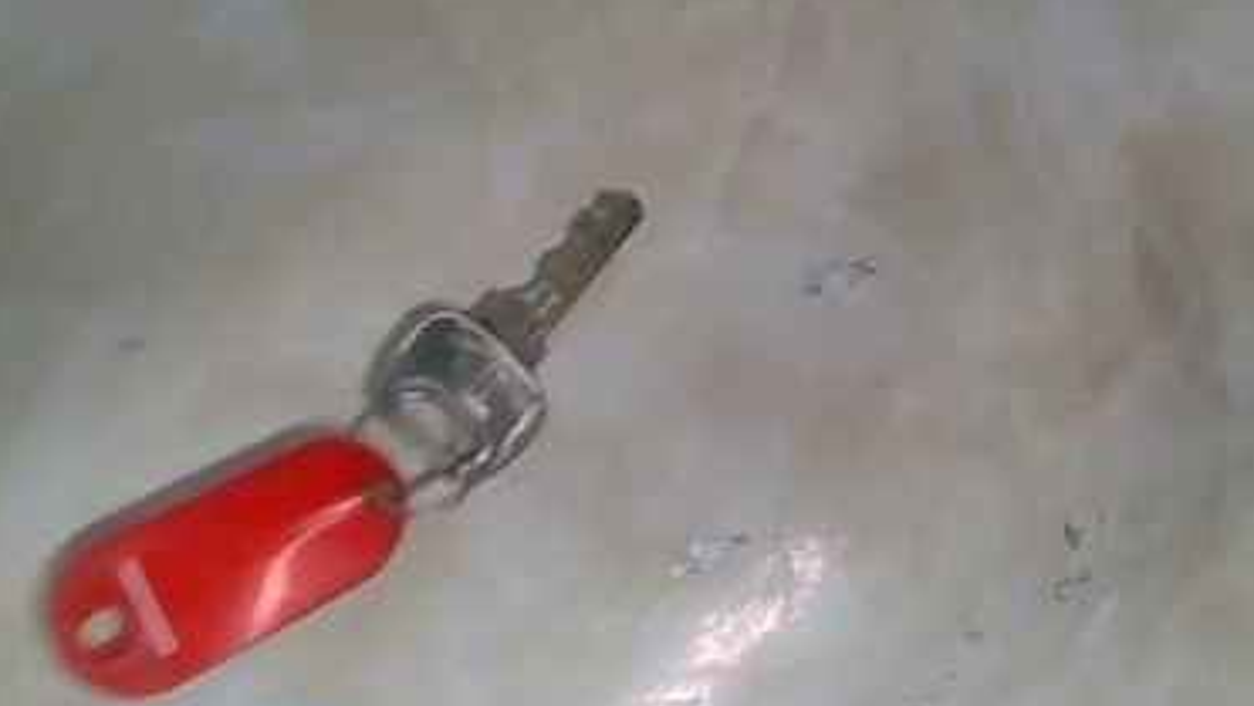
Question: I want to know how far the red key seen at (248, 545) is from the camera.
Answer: Roughly 17.8 cm from the viewpoint.

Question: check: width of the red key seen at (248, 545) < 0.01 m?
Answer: No.

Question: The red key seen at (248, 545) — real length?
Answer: Best guess, 4.9 cm.

